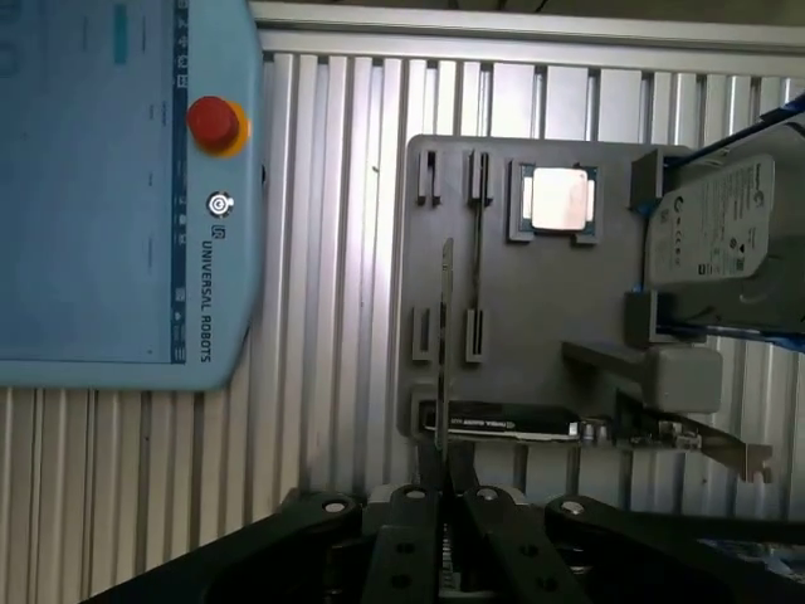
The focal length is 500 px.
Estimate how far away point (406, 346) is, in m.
0.36
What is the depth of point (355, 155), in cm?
36.5
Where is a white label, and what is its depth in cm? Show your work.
Location: (708, 227)
Edge pixels: (710, 176), (710, 279)
Size in the image = 279 − 176 = 103 px
Real size ≈ 5.9 cm
Depth = focal length × real size ÷ size in the image = 500 × 5.9 ÷ 103 = 28.6 cm
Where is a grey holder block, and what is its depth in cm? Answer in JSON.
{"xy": [677, 376], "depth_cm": 21.8}
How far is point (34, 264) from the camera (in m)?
0.33
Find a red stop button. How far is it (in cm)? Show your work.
Location: (214, 125)
Edge pixels: (194, 135), (233, 109)
Size in the image = √((233 − 194)² + (135 − 109)²) = 47 px
Real size ≈ 2.8 cm
Depth = focal length × real size ÷ size in the image = 500 × 2.8 ÷ 47 = 29.8 cm
